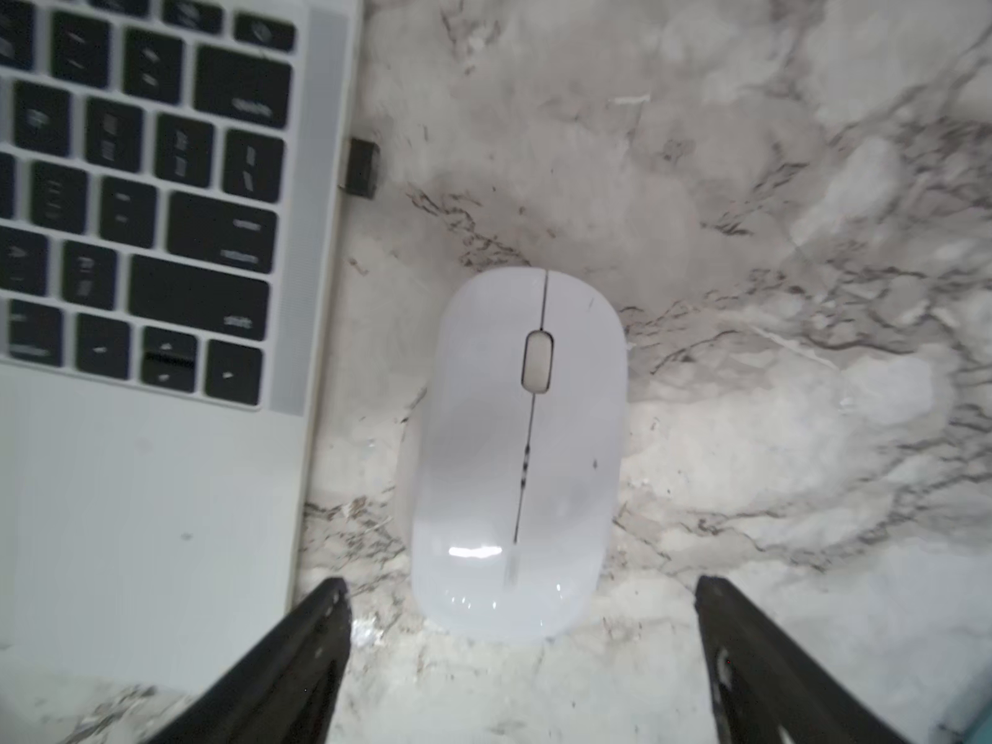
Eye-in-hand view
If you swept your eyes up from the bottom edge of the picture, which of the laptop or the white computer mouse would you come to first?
the white computer mouse
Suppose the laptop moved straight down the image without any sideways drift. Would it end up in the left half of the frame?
yes
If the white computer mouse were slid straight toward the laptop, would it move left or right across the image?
left
